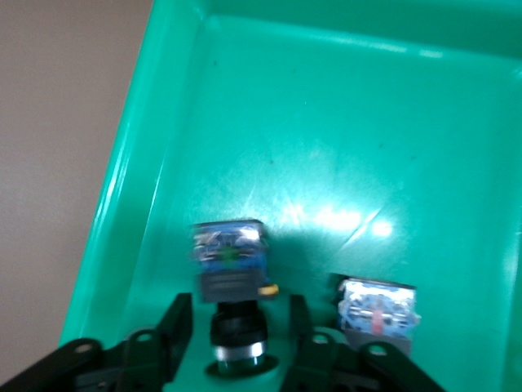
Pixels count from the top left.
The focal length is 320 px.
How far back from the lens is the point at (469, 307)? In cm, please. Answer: 17.4 cm
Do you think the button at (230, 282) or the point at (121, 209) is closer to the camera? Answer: the button at (230, 282)
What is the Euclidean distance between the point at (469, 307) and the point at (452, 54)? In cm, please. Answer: 15.0 cm
